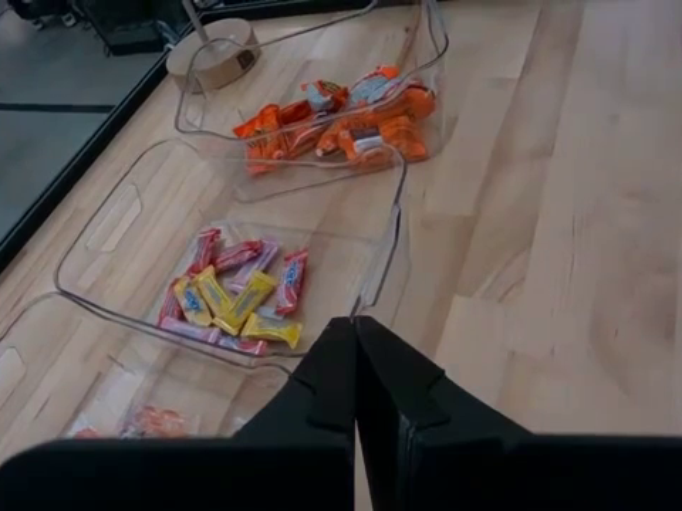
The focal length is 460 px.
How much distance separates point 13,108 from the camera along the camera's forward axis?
2857 mm

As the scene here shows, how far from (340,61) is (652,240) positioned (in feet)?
1.365

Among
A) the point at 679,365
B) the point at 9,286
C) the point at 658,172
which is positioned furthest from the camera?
the point at 9,286

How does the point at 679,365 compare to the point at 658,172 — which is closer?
the point at 679,365

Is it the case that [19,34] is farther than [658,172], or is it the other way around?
[19,34]

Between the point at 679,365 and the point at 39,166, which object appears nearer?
the point at 679,365

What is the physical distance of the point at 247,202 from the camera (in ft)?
1.609

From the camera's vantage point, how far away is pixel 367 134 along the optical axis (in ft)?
1.550

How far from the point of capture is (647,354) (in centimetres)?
30.8

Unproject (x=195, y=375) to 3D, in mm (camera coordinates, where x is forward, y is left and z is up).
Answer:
(381, 124, -102)

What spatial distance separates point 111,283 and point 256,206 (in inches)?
6.94

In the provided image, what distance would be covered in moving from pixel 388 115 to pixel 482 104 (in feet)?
0.317

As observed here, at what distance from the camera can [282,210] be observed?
46.9 cm

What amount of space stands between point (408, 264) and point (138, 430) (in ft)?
0.862

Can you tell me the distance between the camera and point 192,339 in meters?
0.387

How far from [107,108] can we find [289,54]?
2.299 m

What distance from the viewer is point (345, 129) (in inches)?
18.79

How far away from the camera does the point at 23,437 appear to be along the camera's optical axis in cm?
38.7

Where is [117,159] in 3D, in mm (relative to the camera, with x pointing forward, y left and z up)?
(611, 309, 133)

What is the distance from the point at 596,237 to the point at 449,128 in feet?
0.591

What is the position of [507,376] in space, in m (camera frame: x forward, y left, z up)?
(0.320, -0.112, -0.082)

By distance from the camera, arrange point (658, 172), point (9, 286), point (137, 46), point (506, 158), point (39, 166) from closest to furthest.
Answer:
point (658, 172)
point (506, 158)
point (9, 286)
point (39, 166)
point (137, 46)

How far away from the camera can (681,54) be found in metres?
0.454
